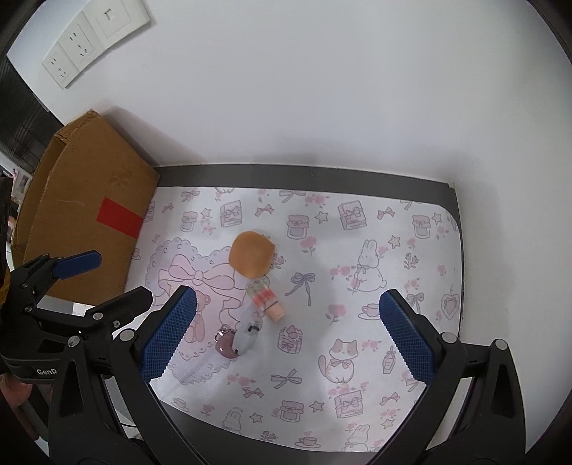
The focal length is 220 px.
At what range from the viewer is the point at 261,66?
181 mm

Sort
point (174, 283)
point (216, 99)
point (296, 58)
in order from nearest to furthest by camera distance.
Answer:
point (296, 58) → point (216, 99) → point (174, 283)

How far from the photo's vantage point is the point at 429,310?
0.234 metres

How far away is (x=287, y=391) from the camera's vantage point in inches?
8.89

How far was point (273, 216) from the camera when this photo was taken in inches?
12.45

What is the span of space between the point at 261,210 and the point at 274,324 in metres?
0.162

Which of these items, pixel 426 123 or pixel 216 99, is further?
pixel 216 99

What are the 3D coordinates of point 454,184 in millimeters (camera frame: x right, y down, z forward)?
(278, -70, 284)

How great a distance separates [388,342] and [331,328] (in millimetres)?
78

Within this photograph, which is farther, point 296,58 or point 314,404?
point 314,404

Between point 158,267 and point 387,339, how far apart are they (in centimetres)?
35.9

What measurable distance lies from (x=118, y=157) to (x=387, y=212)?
16.93 inches

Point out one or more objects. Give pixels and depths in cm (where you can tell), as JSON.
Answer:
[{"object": "dark table", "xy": [304, 175], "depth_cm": 33.4}, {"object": "cardboard box", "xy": [89, 211]}, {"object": "white charm", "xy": [247, 336], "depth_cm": 23.2}, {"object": "mauve heart trinket", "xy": [226, 346], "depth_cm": 24.6}, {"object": "peach cap", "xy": [275, 312], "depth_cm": 24.8}, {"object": "patterned pink-and-white mat", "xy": [358, 250], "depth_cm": 28.0}]

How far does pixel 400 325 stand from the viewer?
3.25 inches

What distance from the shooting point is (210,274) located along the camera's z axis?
29.9cm

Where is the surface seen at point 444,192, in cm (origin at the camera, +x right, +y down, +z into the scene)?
(25.4, -5.4, 28.7)

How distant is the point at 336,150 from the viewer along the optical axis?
0.969ft

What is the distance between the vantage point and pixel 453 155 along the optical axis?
0.235 metres
